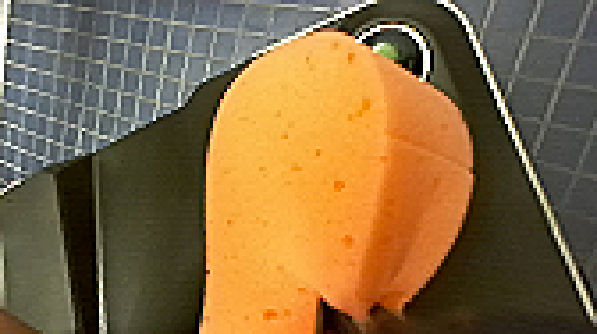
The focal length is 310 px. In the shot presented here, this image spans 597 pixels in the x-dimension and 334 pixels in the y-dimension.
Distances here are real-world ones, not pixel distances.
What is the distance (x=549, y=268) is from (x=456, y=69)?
0.13 m

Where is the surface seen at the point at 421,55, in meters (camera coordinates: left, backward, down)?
(-0.082, -0.194, -0.072)

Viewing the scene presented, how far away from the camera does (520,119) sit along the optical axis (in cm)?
41.0

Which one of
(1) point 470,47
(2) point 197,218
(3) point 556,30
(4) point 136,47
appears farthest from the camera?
(4) point 136,47

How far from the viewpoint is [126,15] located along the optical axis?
2.063ft

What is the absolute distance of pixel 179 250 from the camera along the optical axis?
31.3 centimetres

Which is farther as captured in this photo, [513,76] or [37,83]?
[37,83]

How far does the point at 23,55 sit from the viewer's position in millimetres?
754

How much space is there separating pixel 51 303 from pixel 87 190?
12.9 cm

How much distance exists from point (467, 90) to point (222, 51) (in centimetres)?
45.9

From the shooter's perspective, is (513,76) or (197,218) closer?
(197,218)

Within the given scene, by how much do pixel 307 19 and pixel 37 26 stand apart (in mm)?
679

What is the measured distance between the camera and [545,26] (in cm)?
38.9

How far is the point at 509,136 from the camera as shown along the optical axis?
0.18 metres

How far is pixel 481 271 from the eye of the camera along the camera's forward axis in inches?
7.63

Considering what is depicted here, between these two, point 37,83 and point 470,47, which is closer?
point 470,47

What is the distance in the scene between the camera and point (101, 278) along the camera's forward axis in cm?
34.9

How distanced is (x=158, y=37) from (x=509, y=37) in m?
0.59

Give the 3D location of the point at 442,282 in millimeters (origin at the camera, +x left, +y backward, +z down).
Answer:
(-100, -202, 74)

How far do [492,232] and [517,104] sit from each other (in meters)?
0.31

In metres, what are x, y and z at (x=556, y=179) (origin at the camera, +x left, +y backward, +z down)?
(-0.349, -0.403, 0.013)

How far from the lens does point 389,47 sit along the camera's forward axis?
0.19 m

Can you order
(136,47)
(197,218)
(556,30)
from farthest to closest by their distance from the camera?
(136,47) → (556,30) → (197,218)
